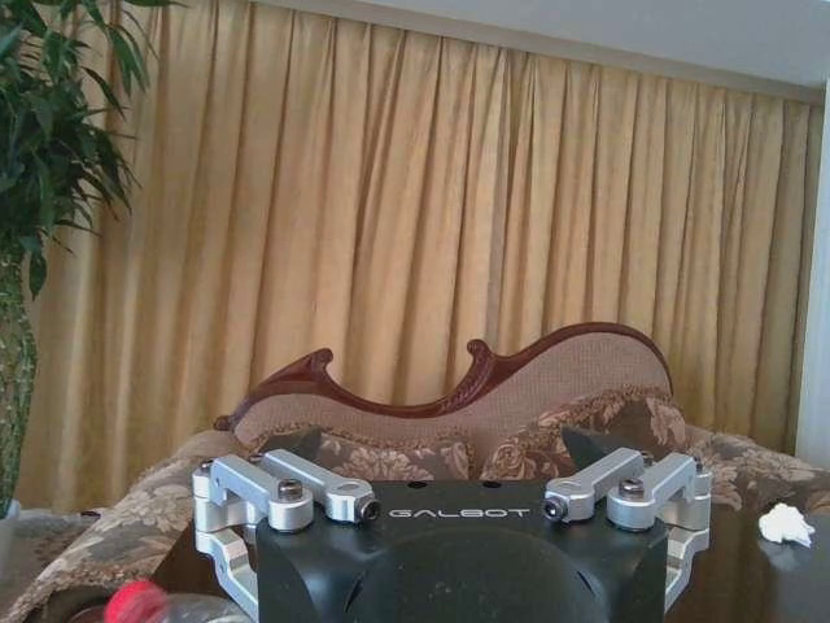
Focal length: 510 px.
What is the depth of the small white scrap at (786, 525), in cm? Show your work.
Physical span ≈ 4.1 cm
Edges: (784, 540), (789, 506)
Span in the image = sqrt((789 - 784)^2 + (540 - 506)^2) = 34 px
Depth = focal length * physical span / span in the image = 510 * 4.1 / 34 = 61.5 cm
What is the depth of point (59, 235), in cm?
210.6
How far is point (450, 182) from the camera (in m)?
2.410
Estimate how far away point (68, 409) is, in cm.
212.0
